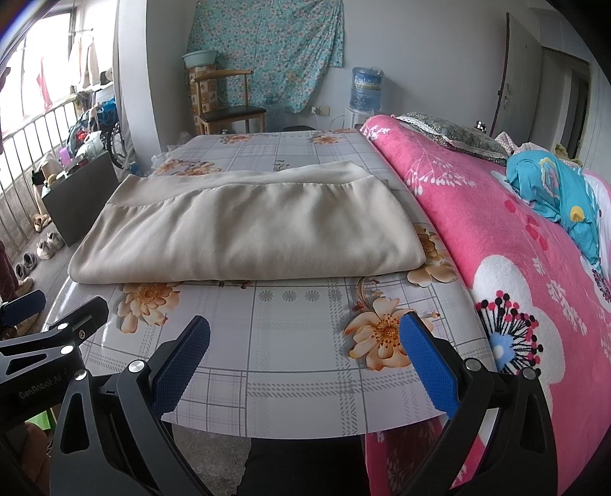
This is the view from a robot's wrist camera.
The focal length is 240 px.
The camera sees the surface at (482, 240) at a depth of 271mm.
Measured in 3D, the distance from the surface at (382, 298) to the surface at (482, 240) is 190mm.
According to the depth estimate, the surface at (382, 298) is 244mm from the camera.
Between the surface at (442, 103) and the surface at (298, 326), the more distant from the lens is the surface at (442, 103).
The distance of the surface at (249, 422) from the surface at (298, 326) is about 105mm.
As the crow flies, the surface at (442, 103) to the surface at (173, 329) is 2498mm.
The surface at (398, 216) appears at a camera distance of 296mm.
